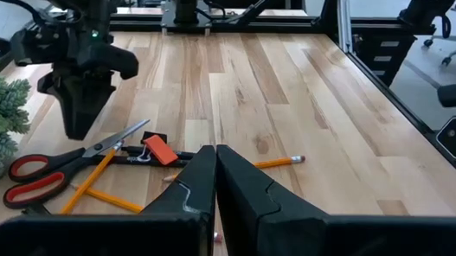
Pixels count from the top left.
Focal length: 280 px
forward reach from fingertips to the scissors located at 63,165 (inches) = 8.0
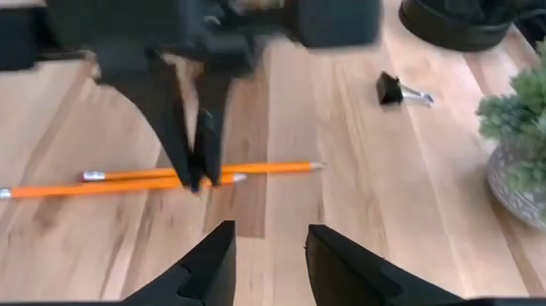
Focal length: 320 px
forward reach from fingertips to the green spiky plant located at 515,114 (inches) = 4.4
